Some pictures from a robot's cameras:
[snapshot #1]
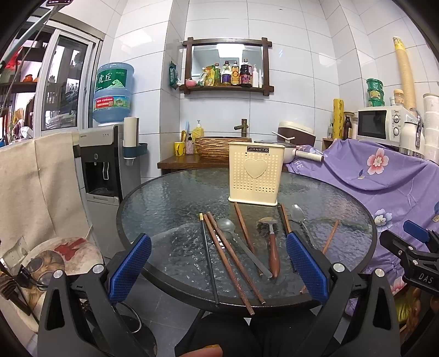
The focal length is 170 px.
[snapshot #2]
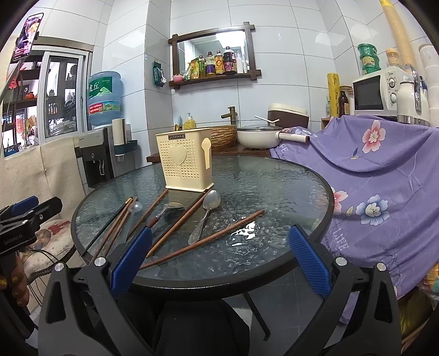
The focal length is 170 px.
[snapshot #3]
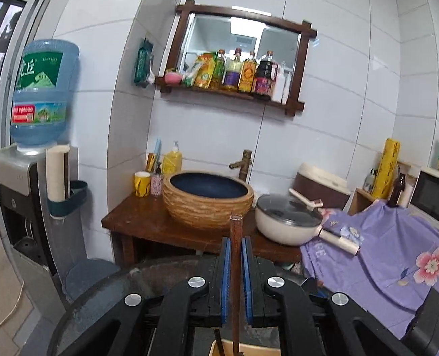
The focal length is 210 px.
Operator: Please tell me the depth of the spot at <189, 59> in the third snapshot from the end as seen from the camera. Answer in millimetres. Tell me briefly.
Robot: 1165 mm from the camera.
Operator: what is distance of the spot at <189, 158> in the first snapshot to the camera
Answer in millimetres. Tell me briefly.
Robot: 1151 mm from the camera.
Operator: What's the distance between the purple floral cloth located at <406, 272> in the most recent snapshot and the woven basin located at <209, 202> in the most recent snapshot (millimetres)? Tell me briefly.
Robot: Estimated: 861 mm.
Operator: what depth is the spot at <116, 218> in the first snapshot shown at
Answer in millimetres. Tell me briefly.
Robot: Looks like 343 mm.
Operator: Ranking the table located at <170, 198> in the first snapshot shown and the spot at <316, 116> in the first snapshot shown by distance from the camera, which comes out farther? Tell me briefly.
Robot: That's the spot at <316, 116> in the first snapshot shown.
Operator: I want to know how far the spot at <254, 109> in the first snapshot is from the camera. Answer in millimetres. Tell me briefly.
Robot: That's 1295 mm.
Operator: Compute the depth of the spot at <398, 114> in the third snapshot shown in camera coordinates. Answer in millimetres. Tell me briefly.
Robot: The depth is 935 mm.
